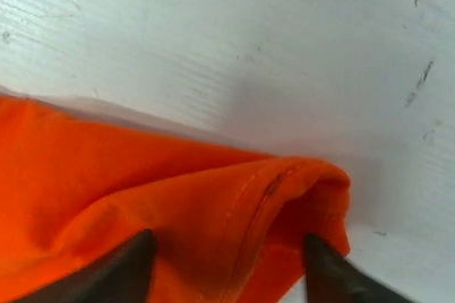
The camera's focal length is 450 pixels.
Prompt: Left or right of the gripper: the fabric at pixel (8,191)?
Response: Left

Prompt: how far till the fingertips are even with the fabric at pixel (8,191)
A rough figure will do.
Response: Approximately 18 millimeters

